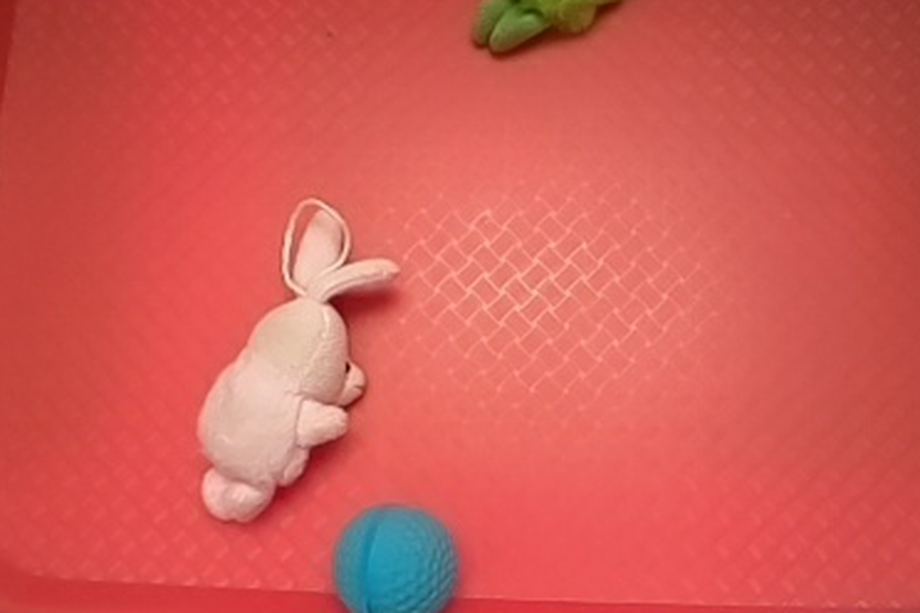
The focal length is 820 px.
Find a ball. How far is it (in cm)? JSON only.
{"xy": [391, 567], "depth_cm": 27.4}
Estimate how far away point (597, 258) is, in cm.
30.9
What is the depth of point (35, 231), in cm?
31.5
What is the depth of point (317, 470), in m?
0.303
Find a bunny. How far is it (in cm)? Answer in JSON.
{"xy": [280, 404], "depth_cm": 28.2}
